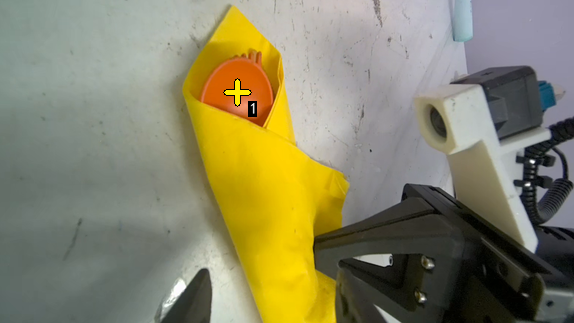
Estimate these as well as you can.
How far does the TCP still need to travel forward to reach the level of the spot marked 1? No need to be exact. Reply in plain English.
Around 5 cm to go.
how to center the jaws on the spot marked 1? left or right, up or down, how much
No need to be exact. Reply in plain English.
Move 2 cm to the left and 5 cm up to align with the spot marked 1.
